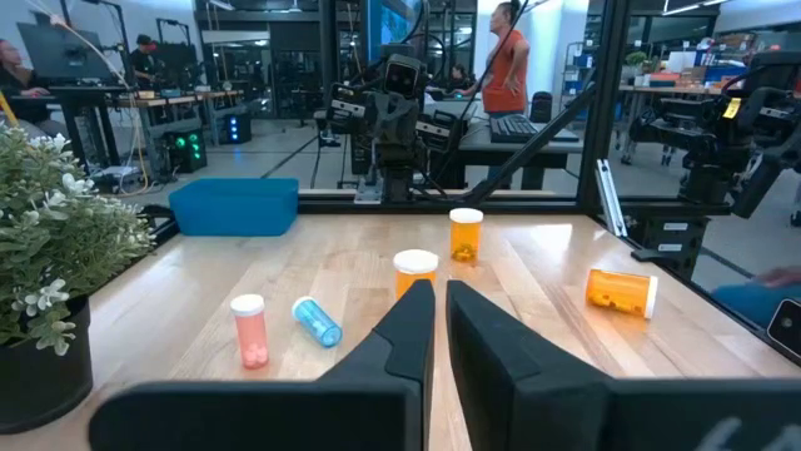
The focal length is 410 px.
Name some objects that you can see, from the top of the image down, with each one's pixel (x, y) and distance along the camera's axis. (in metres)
- computer monitor: [55, 54]; 3.415 m
- computer monitor: [177, 64]; 4.022 m
- blue plastic bin: [712, 73]; 3.781 m
- black keyboard: [510, 128]; 1.205 m
- black computer tower: [237, 129]; 4.332 m
- black computer tower: [187, 150]; 4.093 m
- blue plastic bin: [203, 207]; 0.625 m
- potted plant: [60, 241]; 0.253 m
- pink pill bottle: [248, 310]; 0.333 m
- blue pill bottle: [306, 311]; 0.407 m

